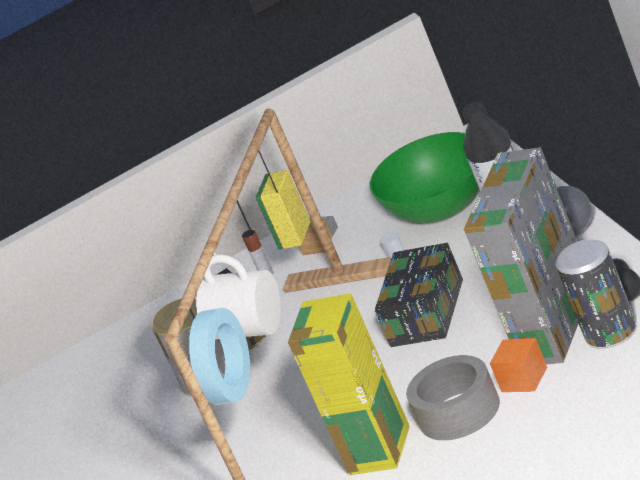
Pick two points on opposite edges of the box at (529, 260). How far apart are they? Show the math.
Actual size: about 24.7 cm
Endpoints: (493, 165), (566, 354)
Size in pixels = sqrt((566 - 493)^2 + (354 - 165)^2) = 203 px
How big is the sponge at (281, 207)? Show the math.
Actual size: about 10.1 cm
Endpoints: (267, 174), (299, 245)
Size in pixels = sqrt((299 - 267)^2 + (245 - 174)^2) = 78 px
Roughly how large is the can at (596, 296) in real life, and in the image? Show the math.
Actual size: about 13.5 cm
Endpoints: (576, 242), (615, 345)
Size in pixels = sqrt((615 - 576)^2 + (345 - 242)^2) = 110 px
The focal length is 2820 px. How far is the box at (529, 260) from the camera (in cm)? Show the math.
Distance = focal length * actual size / size in pixels = 2820 * 24.7 / 203 = 343.1 cm
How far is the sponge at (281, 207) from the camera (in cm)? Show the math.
Distance = focal length * actual size / size in pixels = 2820 * 10.1 / 78 = 365.2 cm
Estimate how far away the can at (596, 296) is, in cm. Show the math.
Distance = focal length * actual size / size in pixels = 2820 * 13.5 / 110 = 346.1 cm
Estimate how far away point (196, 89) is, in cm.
614.8
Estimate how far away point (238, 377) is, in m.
3.372
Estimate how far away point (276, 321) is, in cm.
345.6
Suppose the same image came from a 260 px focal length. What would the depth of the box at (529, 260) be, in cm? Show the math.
Distance = focal length * actual size / size in pixels = 260 * 24.7 / 203 = 31.6 cm
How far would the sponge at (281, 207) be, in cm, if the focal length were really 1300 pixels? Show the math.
Distance = focal length * actual size / size in pixels = 1300 * 10.1 / 78 = 168.3 cm
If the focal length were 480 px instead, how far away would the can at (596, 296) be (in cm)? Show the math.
Distance = focal length * actual size / size in pixels = 480 * 13.5 / 110 = 58.9 cm
